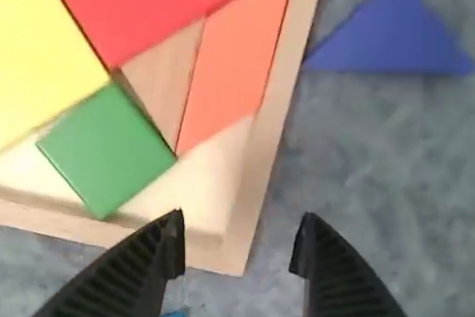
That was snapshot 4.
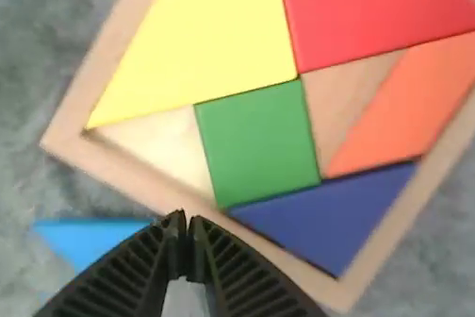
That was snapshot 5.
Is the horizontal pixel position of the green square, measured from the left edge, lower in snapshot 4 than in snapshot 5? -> Yes
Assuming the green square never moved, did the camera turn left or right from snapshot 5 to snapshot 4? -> Right
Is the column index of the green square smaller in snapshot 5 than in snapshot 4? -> No
